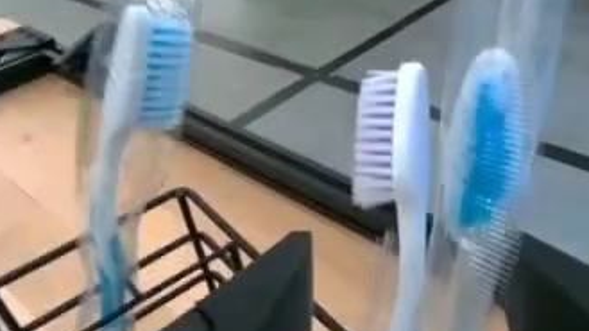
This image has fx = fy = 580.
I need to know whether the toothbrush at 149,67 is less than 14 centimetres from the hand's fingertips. yes
